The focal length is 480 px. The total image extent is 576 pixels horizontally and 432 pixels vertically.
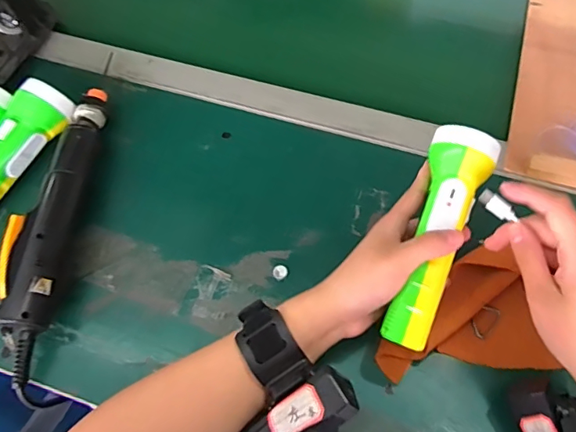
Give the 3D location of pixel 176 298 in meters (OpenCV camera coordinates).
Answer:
(-0.094, 0.070, 0.431)

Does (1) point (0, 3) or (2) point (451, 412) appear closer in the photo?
(2) point (451, 412)

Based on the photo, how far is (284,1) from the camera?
3.400ft

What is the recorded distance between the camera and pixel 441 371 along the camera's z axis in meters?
0.377

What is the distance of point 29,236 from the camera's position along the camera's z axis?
1.395 feet

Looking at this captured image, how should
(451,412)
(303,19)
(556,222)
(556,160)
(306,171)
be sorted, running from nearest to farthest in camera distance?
(556,222) → (451,412) → (556,160) → (306,171) → (303,19)

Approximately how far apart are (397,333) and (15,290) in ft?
0.986

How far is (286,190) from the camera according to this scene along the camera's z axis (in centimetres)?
50.8

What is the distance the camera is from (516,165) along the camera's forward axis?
44.1cm

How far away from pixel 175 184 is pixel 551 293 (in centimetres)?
35.7

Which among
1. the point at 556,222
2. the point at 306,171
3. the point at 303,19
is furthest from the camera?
the point at 303,19

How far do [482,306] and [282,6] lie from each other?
880 mm

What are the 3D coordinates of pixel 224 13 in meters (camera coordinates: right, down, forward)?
(-0.145, -0.469, 1.100)

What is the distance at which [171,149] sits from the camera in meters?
0.496

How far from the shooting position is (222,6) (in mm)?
1093

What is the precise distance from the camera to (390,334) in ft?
1.117

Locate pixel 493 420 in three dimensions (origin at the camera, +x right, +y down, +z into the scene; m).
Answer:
(0.156, 0.154, 0.358)

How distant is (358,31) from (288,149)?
1.972ft

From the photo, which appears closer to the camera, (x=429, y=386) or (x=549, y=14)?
(x=429, y=386)

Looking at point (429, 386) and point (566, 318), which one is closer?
point (566, 318)

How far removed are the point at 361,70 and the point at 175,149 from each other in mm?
658

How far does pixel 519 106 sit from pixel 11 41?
56.8cm

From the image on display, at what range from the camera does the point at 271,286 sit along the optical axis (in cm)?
42.7
